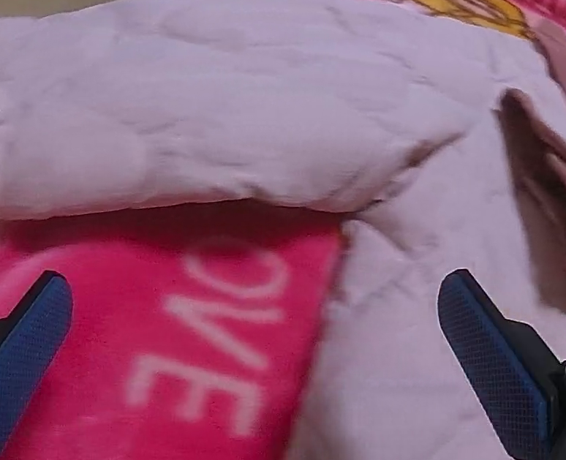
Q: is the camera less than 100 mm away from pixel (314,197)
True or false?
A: false
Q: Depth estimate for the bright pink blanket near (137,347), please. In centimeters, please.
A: around 17 cm
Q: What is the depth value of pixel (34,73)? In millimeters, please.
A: around 188 mm
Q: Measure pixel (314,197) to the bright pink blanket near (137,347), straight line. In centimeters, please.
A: around 10 cm
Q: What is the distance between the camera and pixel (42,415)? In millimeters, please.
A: around 148 mm
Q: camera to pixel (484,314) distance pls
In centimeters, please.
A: around 9 cm
